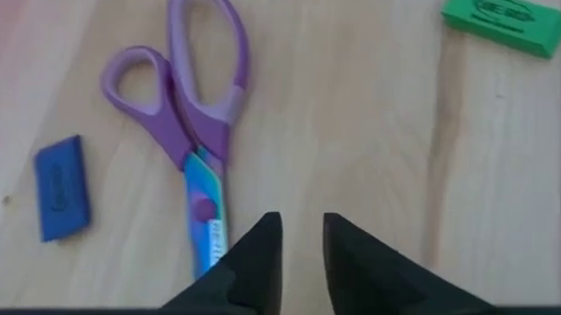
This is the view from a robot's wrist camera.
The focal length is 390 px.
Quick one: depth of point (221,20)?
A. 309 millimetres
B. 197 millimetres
B
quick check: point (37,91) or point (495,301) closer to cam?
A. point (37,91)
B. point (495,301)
B
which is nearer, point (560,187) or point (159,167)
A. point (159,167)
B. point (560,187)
B
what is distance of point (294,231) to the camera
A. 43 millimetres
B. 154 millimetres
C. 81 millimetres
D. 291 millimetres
B
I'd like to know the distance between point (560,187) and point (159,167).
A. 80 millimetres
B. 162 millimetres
B
